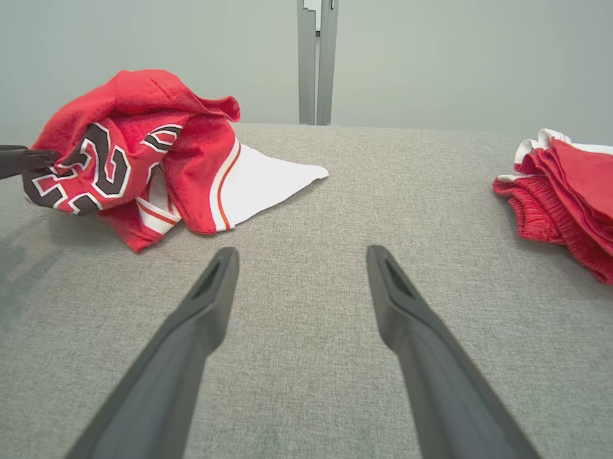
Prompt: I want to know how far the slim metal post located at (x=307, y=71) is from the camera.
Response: About 27.3 in

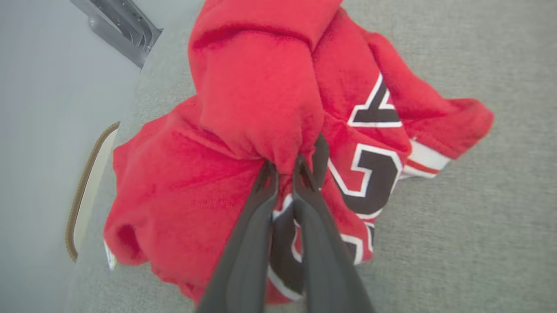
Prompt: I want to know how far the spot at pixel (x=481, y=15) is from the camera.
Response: About 6.0 in

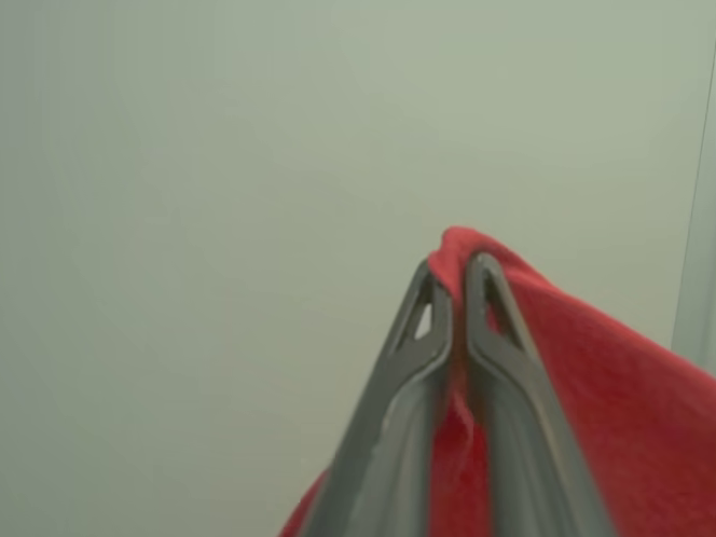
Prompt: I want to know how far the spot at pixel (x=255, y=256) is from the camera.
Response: About 17.5 in

